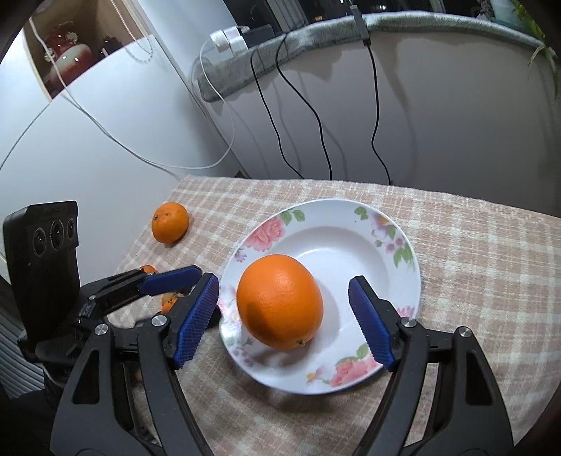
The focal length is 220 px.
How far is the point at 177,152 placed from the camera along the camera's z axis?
19.16 inches

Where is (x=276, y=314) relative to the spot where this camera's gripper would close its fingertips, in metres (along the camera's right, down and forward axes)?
(-0.005, 0.025, 0.005)

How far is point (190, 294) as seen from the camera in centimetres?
9.2

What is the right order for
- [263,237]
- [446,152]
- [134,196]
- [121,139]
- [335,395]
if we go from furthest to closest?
[134,196] > [121,139] > [446,152] > [263,237] > [335,395]

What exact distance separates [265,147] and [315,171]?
0.14 m

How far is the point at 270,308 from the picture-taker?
13.5 cm

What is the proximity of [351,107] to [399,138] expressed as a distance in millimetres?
107

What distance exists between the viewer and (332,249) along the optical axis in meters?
0.21

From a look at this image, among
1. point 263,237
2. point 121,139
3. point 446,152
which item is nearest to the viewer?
point 263,237

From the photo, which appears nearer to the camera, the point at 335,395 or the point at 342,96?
the point at 335,395

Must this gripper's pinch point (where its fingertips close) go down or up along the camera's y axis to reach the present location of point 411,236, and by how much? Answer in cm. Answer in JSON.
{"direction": "up", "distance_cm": 2.1}

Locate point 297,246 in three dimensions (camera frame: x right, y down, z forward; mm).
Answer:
(15, 25, 222)

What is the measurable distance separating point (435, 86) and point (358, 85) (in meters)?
0.14

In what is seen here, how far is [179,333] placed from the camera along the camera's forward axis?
0.07 metres

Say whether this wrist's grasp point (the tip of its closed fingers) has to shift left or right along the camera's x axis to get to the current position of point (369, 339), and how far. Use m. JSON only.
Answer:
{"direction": "right", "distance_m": 0.037}

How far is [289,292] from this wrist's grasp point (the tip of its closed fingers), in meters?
0.02

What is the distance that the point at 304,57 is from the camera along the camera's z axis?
0.30 m

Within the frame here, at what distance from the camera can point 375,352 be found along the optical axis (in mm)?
71

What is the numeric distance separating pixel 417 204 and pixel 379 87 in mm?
220

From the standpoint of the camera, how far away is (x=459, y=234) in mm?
162

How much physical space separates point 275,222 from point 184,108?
456mm

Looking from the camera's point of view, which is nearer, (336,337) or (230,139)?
(336,337)

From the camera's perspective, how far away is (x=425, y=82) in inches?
9.02

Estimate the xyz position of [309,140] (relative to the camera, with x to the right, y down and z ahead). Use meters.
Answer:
(0.061, -0.183, 0.461)

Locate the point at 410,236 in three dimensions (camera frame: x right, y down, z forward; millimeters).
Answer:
(128, 14, 189)

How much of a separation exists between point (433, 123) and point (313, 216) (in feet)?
0.94

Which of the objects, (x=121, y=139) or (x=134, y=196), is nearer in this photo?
(x=121, y=139)
